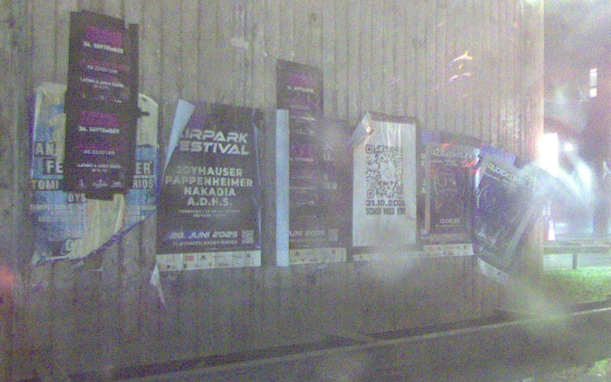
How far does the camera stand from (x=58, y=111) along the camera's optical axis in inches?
93.6

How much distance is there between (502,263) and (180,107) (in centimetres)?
254

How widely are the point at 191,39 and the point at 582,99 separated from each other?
48735 millimetres

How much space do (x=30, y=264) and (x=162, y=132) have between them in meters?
0.85

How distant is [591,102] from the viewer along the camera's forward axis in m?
44.8

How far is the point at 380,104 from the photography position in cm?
356

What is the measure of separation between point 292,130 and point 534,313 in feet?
17.2

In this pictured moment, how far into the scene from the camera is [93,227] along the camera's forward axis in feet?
8.11

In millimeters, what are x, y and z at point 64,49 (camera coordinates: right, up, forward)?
(-1085, 608, 2400)

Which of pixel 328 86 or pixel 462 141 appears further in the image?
pixel 462 141

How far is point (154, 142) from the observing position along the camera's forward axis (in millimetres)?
2656

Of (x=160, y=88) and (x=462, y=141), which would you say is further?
(x=462, y=141)

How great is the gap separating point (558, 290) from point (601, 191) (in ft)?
132

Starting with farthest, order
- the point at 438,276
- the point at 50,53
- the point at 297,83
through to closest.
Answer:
the point at 438,276, the point at 297,83, the point at 50,53

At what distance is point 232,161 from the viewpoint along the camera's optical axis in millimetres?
2873

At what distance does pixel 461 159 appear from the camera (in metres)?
3.97

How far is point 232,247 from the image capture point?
290 cm

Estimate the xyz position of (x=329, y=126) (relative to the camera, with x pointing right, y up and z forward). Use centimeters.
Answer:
(14, 37, 330)

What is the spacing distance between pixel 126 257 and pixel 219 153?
0.71 meters

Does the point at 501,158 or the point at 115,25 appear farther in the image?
the point at 501,158

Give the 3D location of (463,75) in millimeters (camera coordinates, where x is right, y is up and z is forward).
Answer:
(1136, 800, 4012)

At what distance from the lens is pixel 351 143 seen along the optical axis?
11.2ft

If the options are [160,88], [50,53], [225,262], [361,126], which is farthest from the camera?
[361,126]
